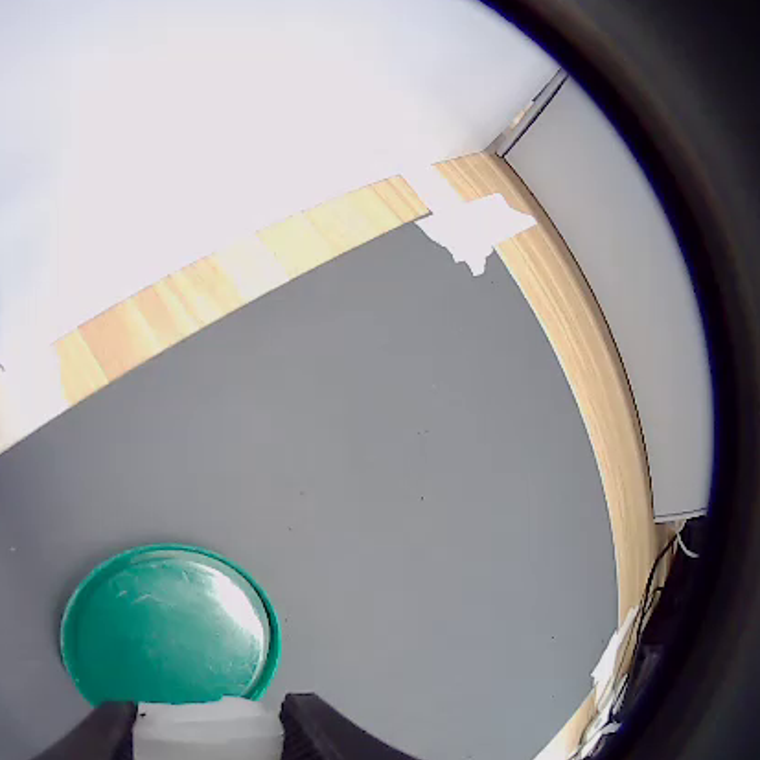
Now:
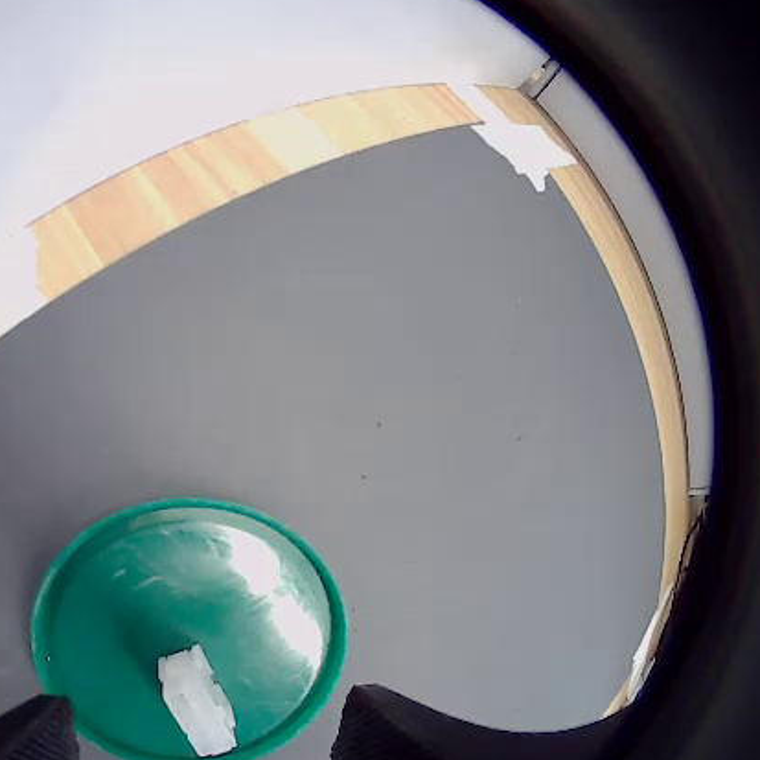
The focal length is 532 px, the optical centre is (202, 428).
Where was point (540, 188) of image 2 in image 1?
[478, 271]
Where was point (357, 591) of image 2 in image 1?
[288, 608]
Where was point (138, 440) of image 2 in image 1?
[135, 506]
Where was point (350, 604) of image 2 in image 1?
[283, 617]
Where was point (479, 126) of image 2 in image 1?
[424, 218]
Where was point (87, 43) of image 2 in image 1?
[94, 221]
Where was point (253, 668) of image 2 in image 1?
[214, 660]
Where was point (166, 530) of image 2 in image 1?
[154, 565]
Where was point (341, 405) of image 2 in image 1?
[274, 481]
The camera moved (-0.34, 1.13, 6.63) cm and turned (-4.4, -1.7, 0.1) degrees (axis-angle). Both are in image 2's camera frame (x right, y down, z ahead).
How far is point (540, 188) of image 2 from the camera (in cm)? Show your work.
Match in image 1: (478, 271)
Lens distortion: too large to triangulate
Depth ≈ 15.3 cm
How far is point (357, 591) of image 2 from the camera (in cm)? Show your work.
Match in image 1: (288, 608)
Lens distortion: too large to triangulate
Depth ≈ 13.5 cm
